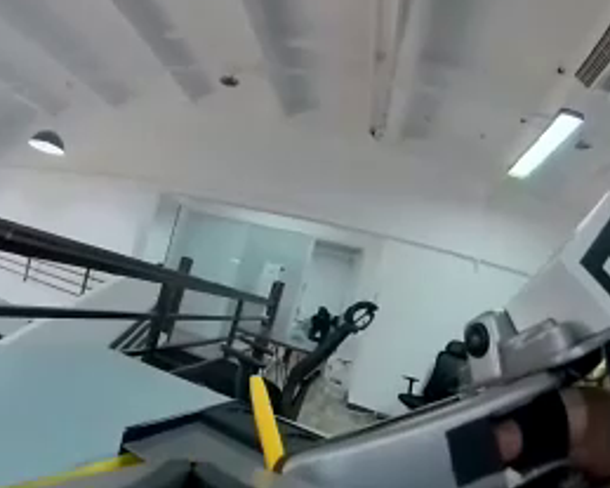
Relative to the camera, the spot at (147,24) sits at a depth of 3.5 m.
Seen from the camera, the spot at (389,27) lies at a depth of 3.0 m.
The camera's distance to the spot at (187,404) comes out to 0.6 m.
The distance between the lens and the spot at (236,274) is 5.3 m.
